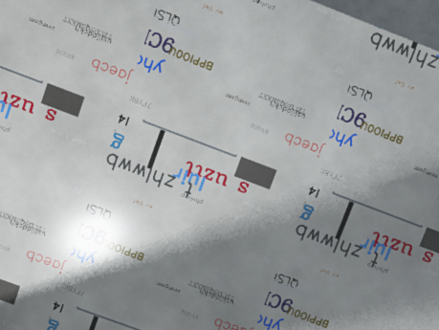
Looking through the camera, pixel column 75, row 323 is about 29.1 centimeters away.
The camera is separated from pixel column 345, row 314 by 26.7 centimeters.
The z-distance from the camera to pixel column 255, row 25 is 28.3 centimeters.
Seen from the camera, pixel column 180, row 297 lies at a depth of 28.2 centimeters.
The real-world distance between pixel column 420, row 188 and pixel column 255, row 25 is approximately 21.7 centimeters.
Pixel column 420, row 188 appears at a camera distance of 26.4 centimeters.
